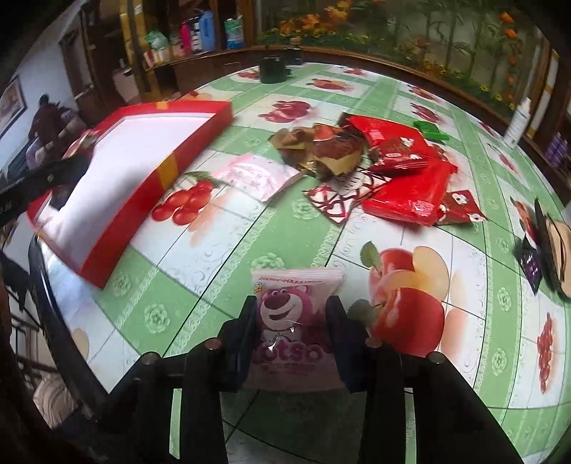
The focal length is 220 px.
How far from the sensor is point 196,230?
6.22 inches

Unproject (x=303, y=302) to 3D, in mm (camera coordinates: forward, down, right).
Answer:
(106, 28, 6)

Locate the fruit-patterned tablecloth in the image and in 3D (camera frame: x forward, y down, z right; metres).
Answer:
(221,228), at (0.159, -0.013, -0.053)

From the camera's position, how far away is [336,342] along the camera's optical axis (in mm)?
84

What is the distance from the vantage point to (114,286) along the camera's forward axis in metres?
0.130

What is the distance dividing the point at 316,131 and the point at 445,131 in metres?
0.300

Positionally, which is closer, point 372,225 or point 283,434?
point 283,434

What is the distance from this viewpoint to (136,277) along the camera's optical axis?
0.443 feet

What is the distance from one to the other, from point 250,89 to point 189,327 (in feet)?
1.348

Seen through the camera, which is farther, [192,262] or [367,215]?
[367,215]

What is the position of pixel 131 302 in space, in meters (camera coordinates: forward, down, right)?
(0.125, 0.041, -0.116)

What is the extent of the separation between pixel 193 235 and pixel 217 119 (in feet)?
0.516

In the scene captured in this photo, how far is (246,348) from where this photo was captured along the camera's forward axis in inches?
3.18

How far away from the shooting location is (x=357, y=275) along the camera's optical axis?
139mm

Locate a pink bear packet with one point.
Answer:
[294, 321]

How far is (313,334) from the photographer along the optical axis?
0.323ft

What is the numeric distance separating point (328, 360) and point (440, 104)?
61.8 cm

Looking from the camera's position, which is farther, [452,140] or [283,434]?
[452,140]

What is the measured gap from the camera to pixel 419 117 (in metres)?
0.296
